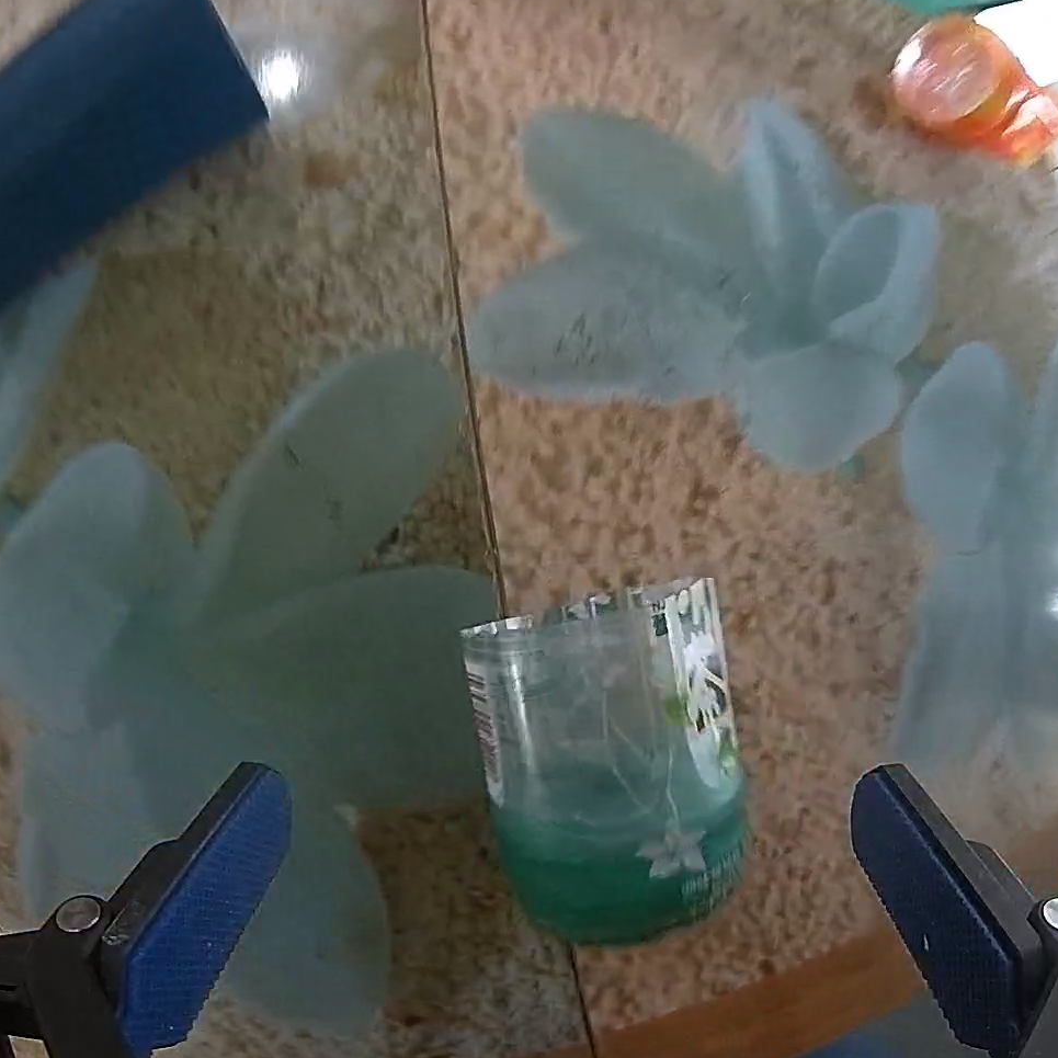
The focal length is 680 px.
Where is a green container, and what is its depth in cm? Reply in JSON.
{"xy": [604, 717], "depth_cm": 13.2}
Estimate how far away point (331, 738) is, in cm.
17.7
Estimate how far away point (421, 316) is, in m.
0.179
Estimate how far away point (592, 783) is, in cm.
13.2
